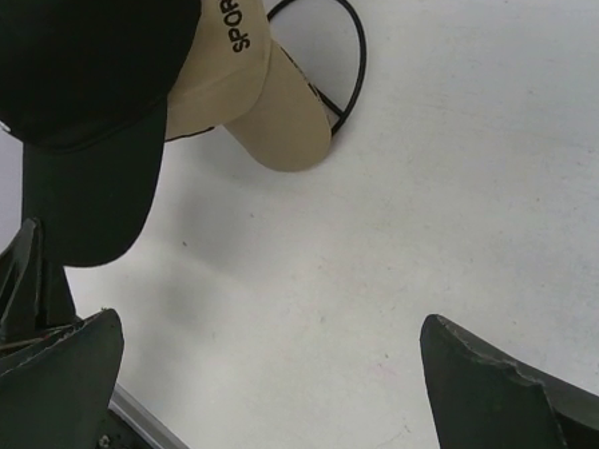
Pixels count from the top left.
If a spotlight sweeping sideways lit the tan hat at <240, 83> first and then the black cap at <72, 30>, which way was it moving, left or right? Left.
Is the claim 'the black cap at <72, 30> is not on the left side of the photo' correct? No.
